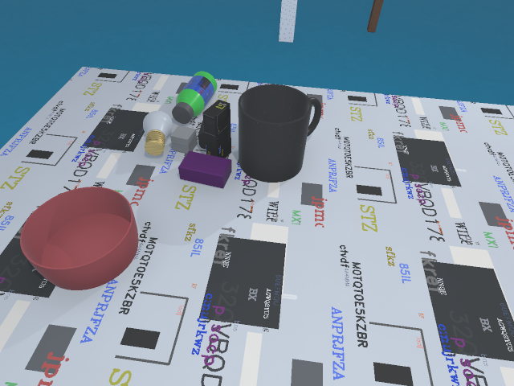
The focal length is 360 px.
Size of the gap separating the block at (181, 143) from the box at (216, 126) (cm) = 3.1 centimeters
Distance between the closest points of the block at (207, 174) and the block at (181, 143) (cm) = 1.9 centimeters
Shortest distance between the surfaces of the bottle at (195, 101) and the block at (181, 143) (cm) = 3.0 centimeters
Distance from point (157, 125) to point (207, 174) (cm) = 11.3 centimeters
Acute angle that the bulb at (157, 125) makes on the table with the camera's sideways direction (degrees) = 84°
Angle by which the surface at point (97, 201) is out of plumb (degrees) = 3°
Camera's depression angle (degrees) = 46°
